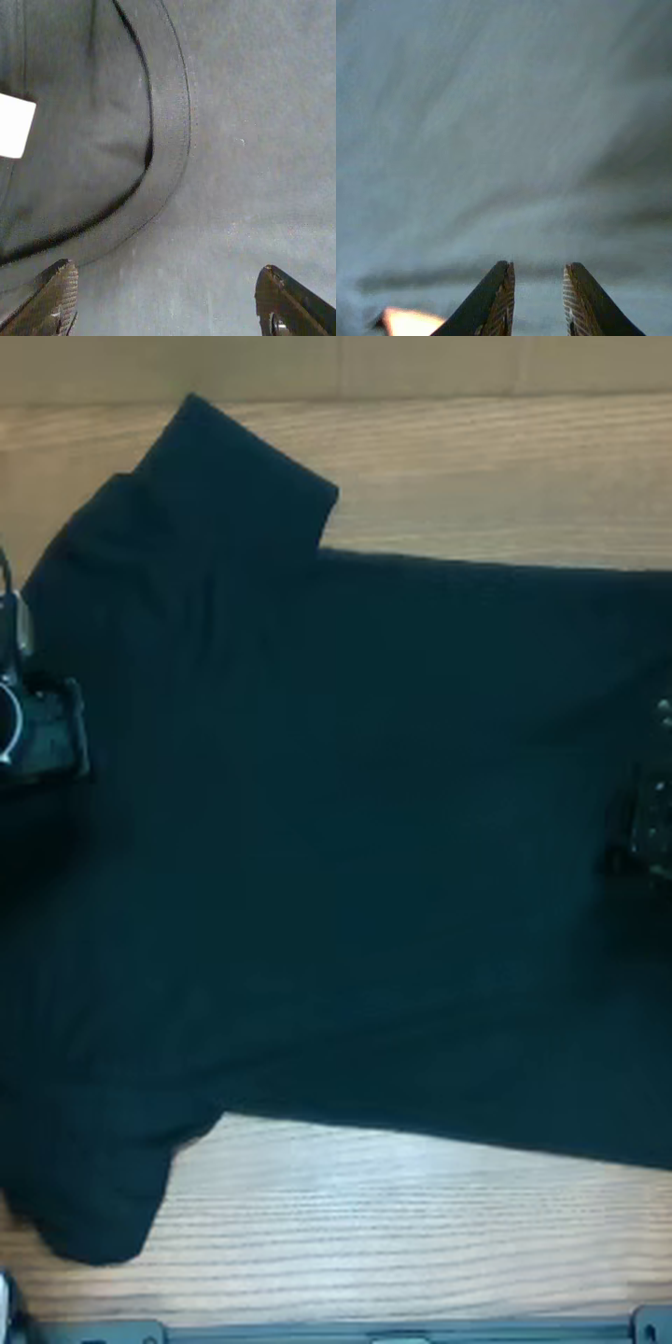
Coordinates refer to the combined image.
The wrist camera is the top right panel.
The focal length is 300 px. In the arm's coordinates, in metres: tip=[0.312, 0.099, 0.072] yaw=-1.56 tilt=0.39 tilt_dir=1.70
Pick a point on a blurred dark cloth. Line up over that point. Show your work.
Blurred dark cloth: pixel (550, 140)
Spot straight below the gripper: (597, 167)
Error right in the image ≈ -0.027 m
Error up in the image ≈ 0.010 m
Image right, in the arm's axes = (cos(yaw), sin(yaw)) = (cos(-1.56), sin(-1.56)) = (0.011, -1.000)
Image up, in the arm's axes = (-sin(yaw), cos(yaw)) = (1.000, 0.011)
Move = error right × image right + error up × image up = -0.027 × (0.011, -1.000) + 0.010 × (1.000, 0.011) = (0.010, 0.027) m
Target = tip + move = (0.312, 0.099) + (0.010, 0.027) = (0.322, 0.126) m
Length of the move = √(0.010² + 0.027²) = 0.029 m
Lined up before the move (within 0.02 m)? 0.029 ≥ 0.02, so no
